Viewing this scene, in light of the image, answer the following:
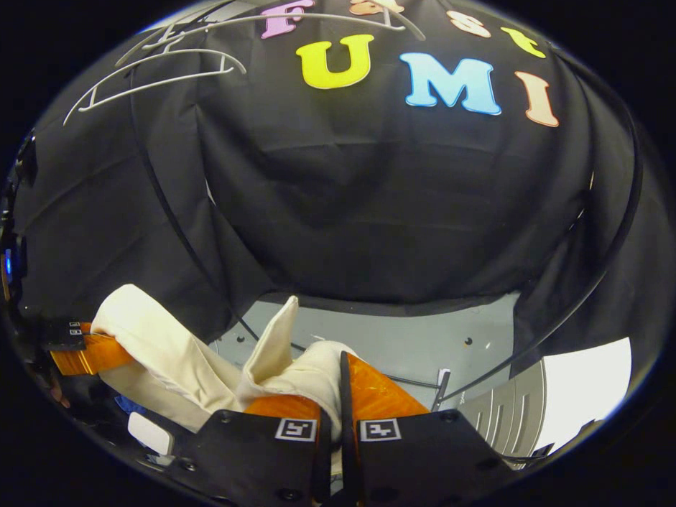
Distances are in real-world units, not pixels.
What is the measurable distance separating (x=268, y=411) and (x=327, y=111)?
857mm

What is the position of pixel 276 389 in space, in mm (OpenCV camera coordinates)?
(-29, 73, 88)

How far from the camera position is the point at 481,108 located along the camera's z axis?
512 mm

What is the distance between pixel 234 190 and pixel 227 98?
471 mm

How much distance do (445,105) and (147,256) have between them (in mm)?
1239

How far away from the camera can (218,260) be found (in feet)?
3.320

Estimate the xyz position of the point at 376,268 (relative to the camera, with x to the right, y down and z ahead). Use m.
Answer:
(0.175, 0.079, 1.022)

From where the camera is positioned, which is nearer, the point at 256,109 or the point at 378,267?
the point at 256,109

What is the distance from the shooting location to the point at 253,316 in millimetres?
1146

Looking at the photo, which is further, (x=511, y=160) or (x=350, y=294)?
(x=350, y=294)

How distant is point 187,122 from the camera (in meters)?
0.648

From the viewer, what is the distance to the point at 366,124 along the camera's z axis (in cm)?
65.7

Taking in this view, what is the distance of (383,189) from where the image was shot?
78.9cm

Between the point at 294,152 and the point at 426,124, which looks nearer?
the point at 426,124

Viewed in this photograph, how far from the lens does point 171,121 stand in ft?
1.886

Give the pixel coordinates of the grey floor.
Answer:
(406, 340)

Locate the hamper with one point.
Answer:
[511,419]

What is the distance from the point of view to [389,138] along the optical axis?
2.205 ft

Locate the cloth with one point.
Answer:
(306, 365)

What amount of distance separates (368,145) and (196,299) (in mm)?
1024
